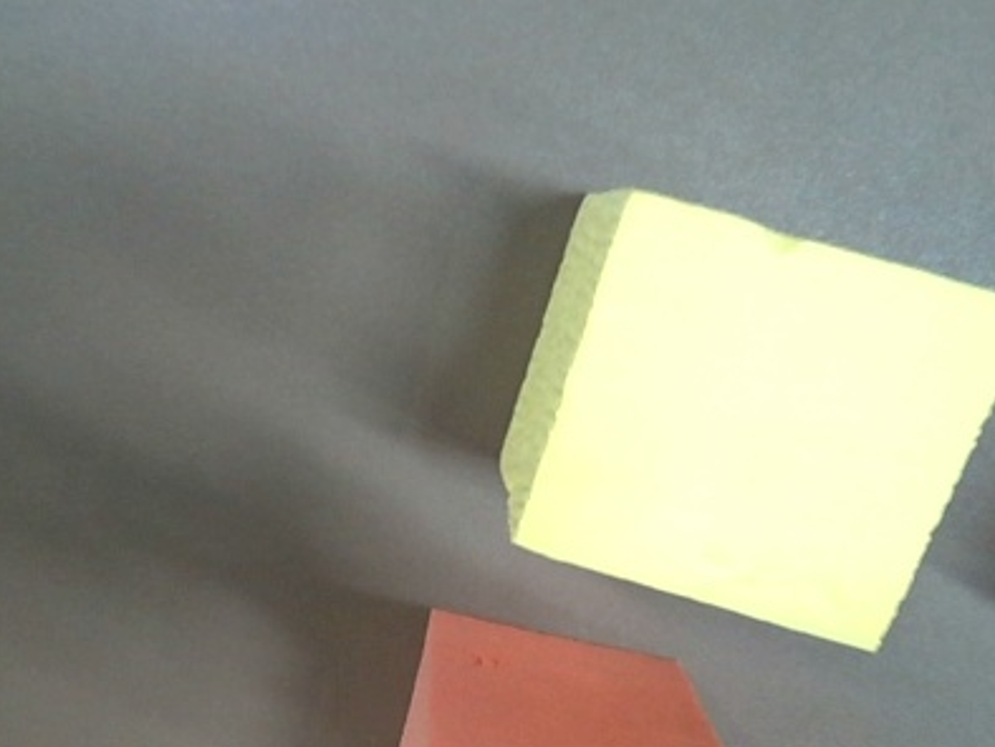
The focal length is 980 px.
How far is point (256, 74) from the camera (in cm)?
19.6
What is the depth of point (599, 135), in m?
0.194
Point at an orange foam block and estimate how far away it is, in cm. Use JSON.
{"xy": [539, 738], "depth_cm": 18.4}
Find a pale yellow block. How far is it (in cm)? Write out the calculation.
Pixel: (751, 410)
Endpoints: (704, 599), (809, 244)
Size in the image = sqrt((809 - 704)**2 + (599 - 244)**2) = 370 px
Physical size ~ 5.8 cm
Distance = focal length * physical size / size in the image = 980 * 5.8 / 370 = 15.4 cm
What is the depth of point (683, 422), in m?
0.152
